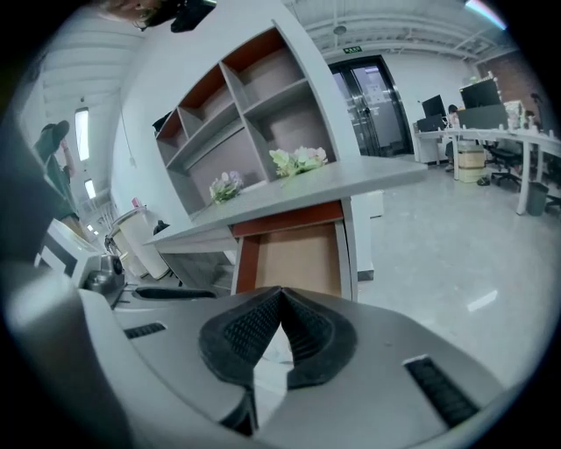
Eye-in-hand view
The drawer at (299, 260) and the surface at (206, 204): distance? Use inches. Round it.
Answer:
33
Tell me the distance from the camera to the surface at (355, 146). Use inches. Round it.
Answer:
17
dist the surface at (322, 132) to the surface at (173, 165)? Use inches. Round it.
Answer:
34
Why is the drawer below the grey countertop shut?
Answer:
It isn't shut; the drawer below the countertop is open.
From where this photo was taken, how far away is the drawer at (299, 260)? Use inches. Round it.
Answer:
10
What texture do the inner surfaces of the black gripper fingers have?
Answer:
They have a fine grid of small raised bumps or ridges.
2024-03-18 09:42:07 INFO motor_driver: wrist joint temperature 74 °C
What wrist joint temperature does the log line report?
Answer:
The log line reports a wrist joint temperature of 74 °C.
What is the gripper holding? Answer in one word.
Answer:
Nothing
